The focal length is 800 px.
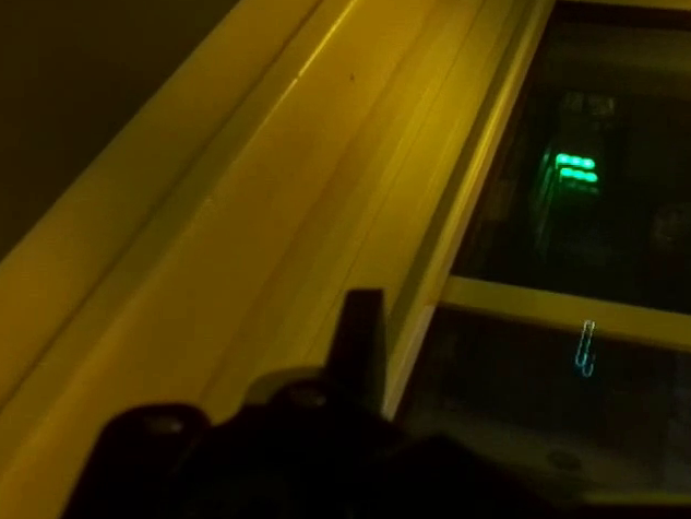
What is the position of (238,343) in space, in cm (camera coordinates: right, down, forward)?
(-3.7, 3.0, 29.6)

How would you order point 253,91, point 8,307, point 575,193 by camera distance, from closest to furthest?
point 8,307 < point 253,91 < point 575,193

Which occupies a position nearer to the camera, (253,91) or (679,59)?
(253,91)

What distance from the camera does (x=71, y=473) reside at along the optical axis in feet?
0.753

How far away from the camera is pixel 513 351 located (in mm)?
333

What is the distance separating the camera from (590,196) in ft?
1.275

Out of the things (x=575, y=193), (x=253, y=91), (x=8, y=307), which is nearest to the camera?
(x=8, y=307)

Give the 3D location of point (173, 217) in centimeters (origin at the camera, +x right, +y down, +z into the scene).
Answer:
(-5.5, -1.4, 27.0)

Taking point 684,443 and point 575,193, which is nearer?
point 684,443

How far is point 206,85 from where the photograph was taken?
0.326m

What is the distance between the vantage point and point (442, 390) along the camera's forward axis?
0.333m

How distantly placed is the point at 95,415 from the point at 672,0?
1.358 ft

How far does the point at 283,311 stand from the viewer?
1.019 ft

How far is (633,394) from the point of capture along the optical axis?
308 mm

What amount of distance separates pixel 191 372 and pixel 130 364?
0.098 ft

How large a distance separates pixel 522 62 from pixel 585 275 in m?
0.150

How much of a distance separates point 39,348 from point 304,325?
0.099m

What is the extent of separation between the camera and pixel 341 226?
341 millimetres

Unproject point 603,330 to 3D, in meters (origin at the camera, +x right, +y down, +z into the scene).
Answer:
(0.107, 0.030, 0.324)

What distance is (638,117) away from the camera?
0.426 metres

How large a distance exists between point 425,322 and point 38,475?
0.538 feet

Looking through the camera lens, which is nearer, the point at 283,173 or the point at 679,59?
the point at 283,173

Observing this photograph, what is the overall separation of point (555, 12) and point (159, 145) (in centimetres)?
30.5
